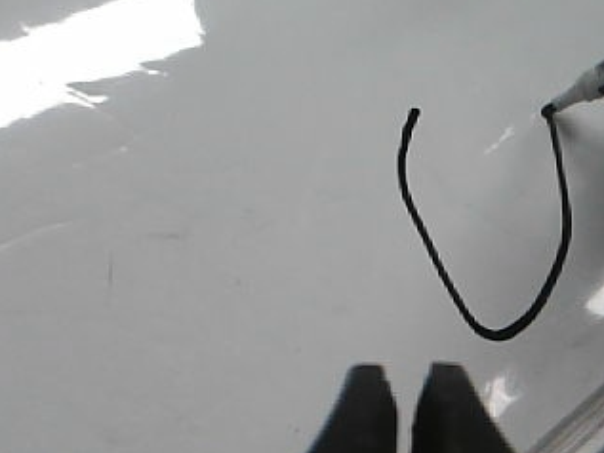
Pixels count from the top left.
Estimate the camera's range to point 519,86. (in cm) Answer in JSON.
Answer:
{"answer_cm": 38.9}
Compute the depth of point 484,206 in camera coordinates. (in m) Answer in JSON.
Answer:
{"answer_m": 0.362}
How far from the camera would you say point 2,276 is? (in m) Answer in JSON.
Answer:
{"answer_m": 0.272}
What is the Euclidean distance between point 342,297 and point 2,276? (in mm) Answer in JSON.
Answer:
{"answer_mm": 106}
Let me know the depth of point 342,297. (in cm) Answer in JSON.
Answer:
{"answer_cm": 31.8}
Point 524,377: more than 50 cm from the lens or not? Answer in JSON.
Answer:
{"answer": false}
